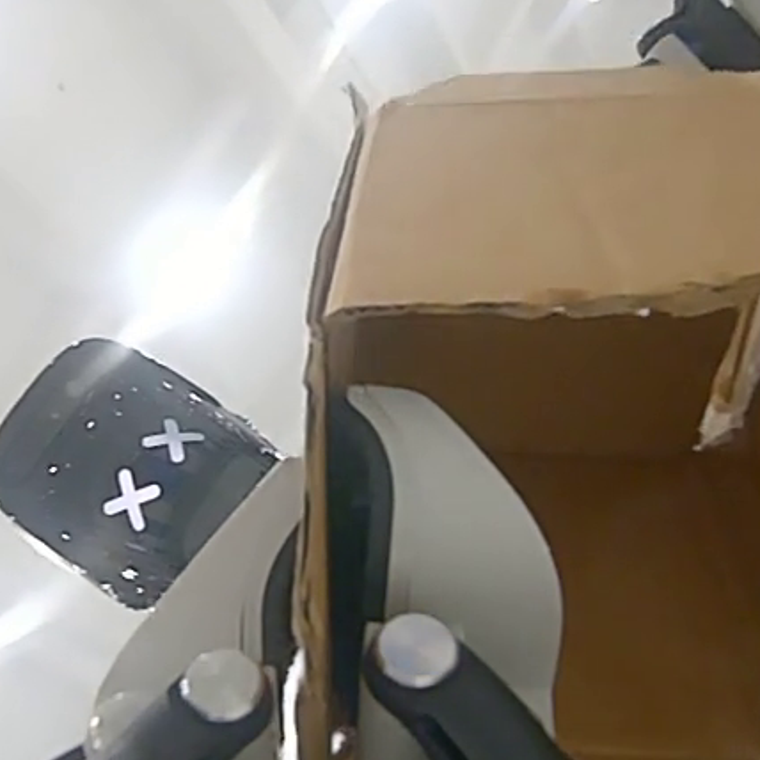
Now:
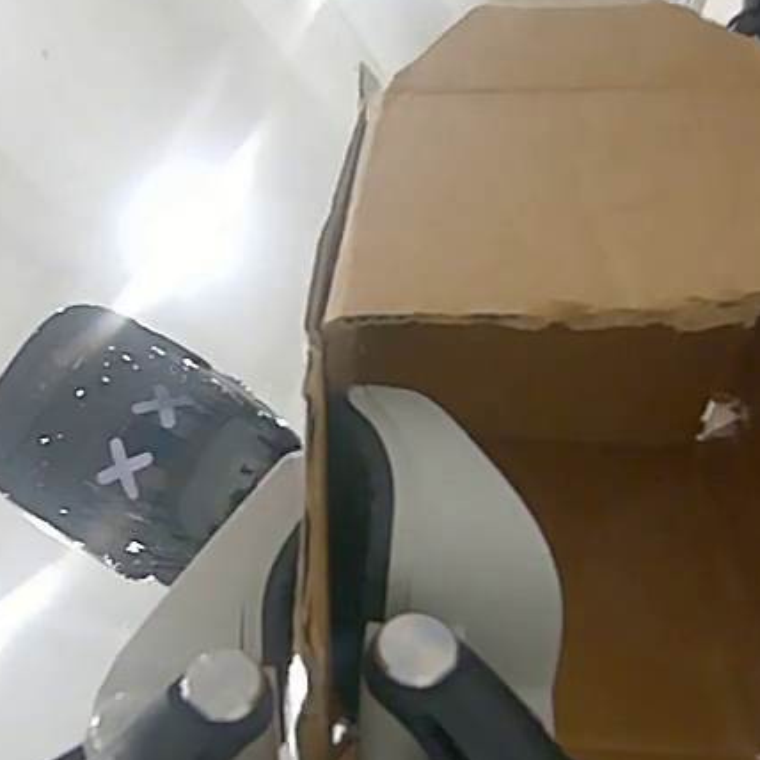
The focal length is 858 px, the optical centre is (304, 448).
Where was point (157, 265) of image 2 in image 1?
[163, 297]
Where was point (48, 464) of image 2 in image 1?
[56, 491]
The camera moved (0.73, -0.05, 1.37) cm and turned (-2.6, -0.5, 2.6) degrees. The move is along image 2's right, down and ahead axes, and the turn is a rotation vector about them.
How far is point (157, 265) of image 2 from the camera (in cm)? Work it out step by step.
Match in image 1: (163, 297)
Lens distortion: small
Without the rotation = (163, 297) rotated by (2.6, 0.5, -2.6) degrees = (162, 263)
Disparity in x = 162 − 157 = 5 px, too small to triangulate
Depth ≈ 399.8 cm
